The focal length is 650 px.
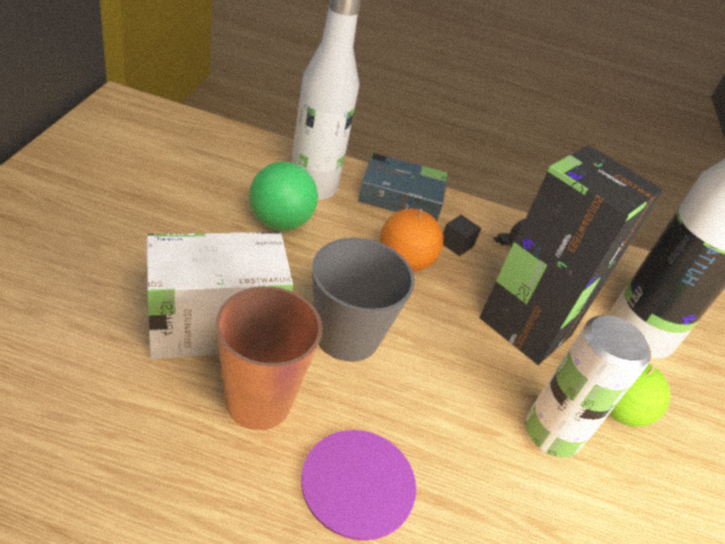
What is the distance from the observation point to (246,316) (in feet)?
1.696

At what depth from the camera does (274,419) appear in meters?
0.524

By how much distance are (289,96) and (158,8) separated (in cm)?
57.0

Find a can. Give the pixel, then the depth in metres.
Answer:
[587, 384], 0.501 metres

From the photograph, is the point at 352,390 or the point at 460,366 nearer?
the point at 352,390

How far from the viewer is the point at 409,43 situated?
263.7cm

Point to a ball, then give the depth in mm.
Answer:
(283, 196), 661 mm

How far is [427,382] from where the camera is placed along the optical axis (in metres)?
0.600

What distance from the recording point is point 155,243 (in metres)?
0.540

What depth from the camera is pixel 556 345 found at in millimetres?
645

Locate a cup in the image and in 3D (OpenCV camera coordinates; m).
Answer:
[363, 286], at (0.001, 0.014, 0.623)

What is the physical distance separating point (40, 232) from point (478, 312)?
1.468 feet

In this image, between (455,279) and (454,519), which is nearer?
(454,519)

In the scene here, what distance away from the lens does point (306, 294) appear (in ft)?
2.137

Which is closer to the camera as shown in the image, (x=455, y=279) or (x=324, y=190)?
(x=455, y=279)

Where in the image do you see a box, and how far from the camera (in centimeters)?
(566, 251), 56.4 centimeters

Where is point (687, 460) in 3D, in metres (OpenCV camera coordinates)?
(0.295, 0.172, 0.593)

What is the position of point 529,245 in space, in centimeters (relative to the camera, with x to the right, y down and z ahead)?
(15.1, -2.4, 59.0)

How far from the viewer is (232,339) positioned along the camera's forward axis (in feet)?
1.699

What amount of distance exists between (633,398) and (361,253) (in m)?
0.273

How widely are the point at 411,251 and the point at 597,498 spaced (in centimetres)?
28.2
